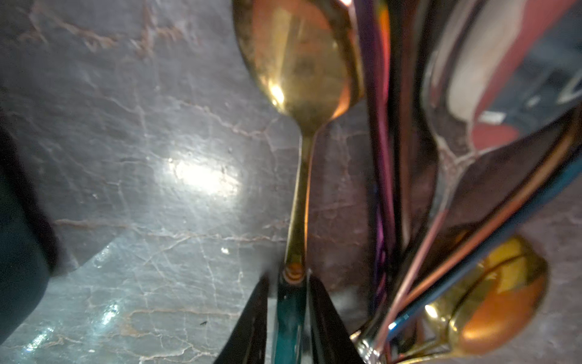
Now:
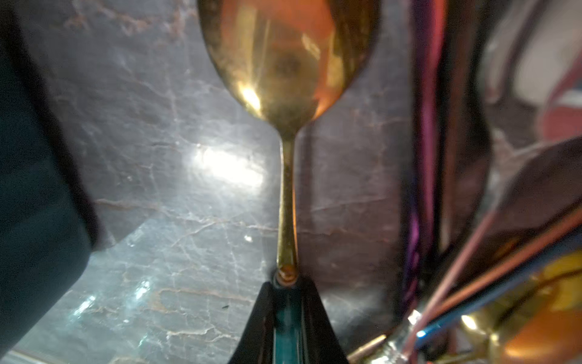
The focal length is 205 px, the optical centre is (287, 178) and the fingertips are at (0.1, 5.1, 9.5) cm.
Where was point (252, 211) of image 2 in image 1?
[229, 223]
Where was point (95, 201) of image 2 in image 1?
[55, 222]
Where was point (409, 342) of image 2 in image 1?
[382, 336]
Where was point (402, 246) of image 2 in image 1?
[371, 247]
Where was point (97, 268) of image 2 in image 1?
[56, 296]
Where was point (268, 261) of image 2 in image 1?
[246, 271]
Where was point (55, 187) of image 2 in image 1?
[6, 208]
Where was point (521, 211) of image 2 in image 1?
[465, 209]
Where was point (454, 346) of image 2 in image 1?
[421, 335]
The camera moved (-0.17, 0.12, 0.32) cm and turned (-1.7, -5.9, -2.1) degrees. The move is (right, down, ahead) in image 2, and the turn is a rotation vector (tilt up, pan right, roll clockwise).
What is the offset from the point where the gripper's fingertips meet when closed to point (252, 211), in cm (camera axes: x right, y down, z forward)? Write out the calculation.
Same point in image 1: (229, 223)
Lens distortion: small
Corrected for the turn = (229, 223) rotated by (1.7, 5.9, 2.1) degrees = (250, 214)
Shift in y = 214 − 211 = 3 px, too small to triangulate
Depth by eye ≈ 8.1 cm
Right of the camera = (x − centre x) × depth ÷ focal length = (252 − 287) × 8.1 ÷ 205 = -1.4 cm
Down from the camera = (y − centre y) × depth ÷ focal length = (211 − 178) × 8.1 ÷ 205 = 1.3 cm
Offset = (right, down, depth) − fingertips = (-1.4, 1.3, 8.1) − (0.1, 5.1, 9.5) = (-1.5, -3.8, -1.4) cm
Between the fingers? no
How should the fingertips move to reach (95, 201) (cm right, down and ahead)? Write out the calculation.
Same point in image 1: (55, 222)
Lens distortion: small
Corrected for the turn = (55, 222) rotated by (1.7, 5.9, 2.1) degrees = (98, 204)
Shift in x = 98 − 95 = 3 px, too small to triangulate
Depth by eye ≈ 9.2 cm
Right of the camera = (x − centre x) × depth ÷ focal length = (95 − 287) × 9.2 ÷ 205 = -8.6 cm
Down from the camera = (y − centre y) × depth ÷ focal length = (201 − 178) × 9.2 ÷ 205 = 1.0 cm
Offset = (right, down, depth) − fingertips = (-8.6, 1.0, 9.2) − (0.1, 5.1, 9.5) = (-8.7, -4.1, -0.3) cm
Between the fingers? no
